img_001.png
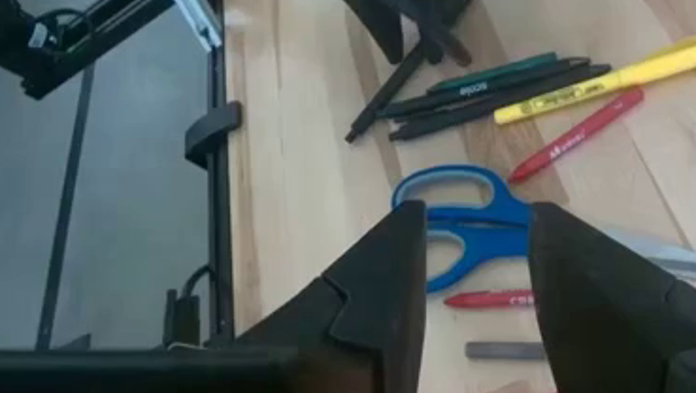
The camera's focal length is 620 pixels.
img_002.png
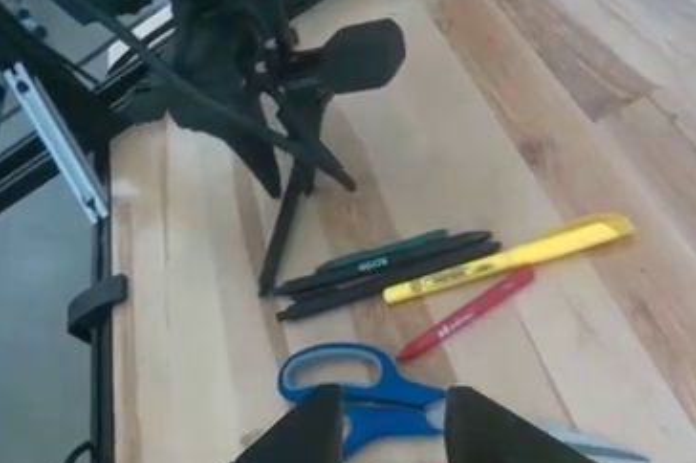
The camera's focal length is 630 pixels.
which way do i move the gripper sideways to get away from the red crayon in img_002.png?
left

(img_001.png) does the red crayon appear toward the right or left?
right

